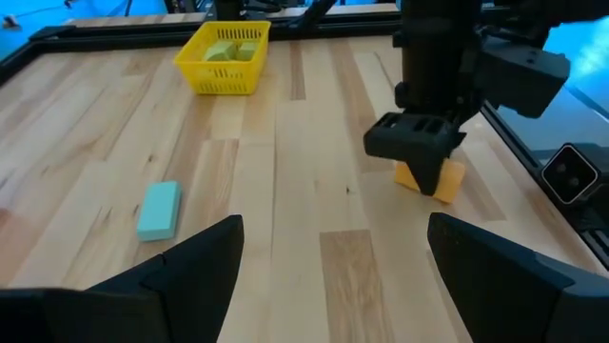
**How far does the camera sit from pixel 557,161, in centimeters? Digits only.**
29.1

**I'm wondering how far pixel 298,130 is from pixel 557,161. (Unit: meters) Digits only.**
0.274

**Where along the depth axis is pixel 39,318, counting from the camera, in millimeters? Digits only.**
37

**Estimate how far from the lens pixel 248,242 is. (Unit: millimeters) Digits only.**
278

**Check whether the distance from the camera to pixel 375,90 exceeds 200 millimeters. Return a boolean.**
True

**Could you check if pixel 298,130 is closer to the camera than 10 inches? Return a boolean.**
False

